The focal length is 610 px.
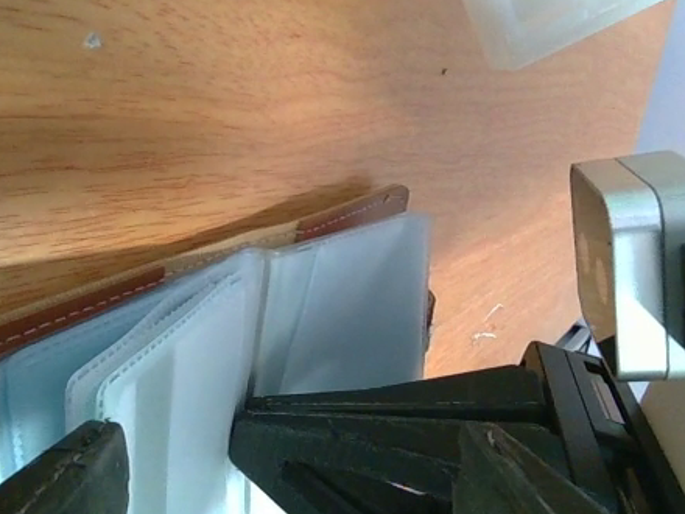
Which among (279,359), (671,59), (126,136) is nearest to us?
(126,136)

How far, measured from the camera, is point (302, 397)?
16.2 centimetres

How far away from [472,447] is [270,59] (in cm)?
9.4

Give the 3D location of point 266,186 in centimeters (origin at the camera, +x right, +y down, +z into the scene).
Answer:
(-1.9, -1.8, 15.2)

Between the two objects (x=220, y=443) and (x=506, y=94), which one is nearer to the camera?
(x=220, y=443)

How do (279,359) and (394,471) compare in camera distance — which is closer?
(394,471)

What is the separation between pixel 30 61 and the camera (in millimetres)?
91

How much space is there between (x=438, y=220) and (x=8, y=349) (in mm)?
185

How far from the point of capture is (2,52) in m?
0.087

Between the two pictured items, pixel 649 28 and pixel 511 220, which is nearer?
pixel 511 220

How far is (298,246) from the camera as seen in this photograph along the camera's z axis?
155 mm

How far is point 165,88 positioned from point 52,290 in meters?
0.044

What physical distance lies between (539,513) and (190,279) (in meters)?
0.083

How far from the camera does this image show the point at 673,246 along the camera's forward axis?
0.118m

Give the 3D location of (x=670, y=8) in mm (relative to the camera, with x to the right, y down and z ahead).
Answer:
(308, -234, 594)

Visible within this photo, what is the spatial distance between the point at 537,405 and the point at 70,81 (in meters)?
0.129

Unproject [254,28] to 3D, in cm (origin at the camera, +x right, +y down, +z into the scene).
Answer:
(-1.9, -5.0, 13.2)

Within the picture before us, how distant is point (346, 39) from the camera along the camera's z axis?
0.163 metres

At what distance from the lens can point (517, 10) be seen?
0.531 ft

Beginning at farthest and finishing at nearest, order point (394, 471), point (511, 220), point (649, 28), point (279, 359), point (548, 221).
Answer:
point (649, 28) > point (548, 221) > point (511, 220) > point (279, 359) > point (394, 471)

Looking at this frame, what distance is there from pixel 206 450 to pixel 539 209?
30.1 centimetres

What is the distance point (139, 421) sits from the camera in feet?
0.354

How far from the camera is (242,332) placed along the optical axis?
145mm
